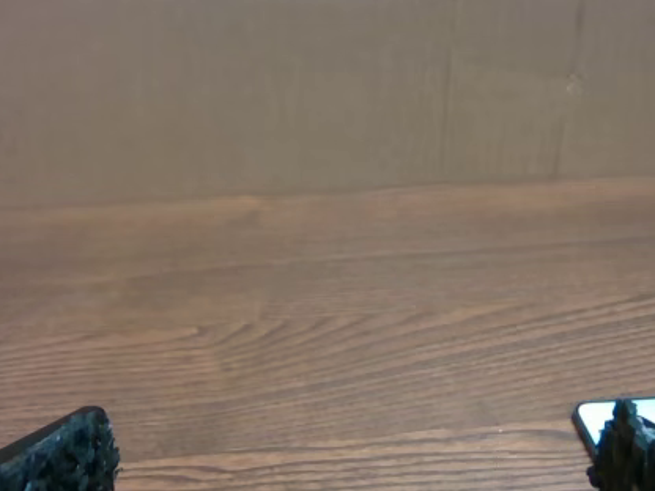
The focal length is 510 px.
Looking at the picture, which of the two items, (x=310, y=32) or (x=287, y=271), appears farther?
(x=310, y=32)

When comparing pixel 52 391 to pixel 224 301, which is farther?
pixel 224 301

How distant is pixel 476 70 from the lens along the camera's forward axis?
0.566 meters

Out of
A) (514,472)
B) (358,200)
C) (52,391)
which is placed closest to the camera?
(514,472)

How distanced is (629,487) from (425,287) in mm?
349

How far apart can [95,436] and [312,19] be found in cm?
52.6

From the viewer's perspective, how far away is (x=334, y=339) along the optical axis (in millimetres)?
378

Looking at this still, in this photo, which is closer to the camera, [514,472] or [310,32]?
[514,472]

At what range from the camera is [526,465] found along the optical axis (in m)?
0.271

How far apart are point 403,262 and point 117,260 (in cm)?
27.2

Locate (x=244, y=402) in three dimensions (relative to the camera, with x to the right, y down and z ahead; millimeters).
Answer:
(-52, 100, 329)

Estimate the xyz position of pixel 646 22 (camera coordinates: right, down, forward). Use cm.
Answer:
(35.6, -24.9, 54.5)

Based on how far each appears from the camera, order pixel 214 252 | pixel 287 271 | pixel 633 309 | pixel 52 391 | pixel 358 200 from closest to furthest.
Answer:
pixel 52 391 < pixel 633 309 < pixel 287 271 < pixel 214 252 < pixel 358 200

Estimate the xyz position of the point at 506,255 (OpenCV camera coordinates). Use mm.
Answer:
(168, 10, 469)

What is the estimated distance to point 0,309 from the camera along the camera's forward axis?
44.0 cm

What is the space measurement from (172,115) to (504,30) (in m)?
0.378

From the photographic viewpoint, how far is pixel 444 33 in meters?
0.549

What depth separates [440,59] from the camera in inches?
22.07

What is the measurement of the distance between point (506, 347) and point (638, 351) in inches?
3.66

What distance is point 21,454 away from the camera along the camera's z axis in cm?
7.4

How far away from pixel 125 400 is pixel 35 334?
120 mm

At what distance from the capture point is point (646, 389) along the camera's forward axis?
31.2 cm

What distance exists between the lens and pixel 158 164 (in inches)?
23.94
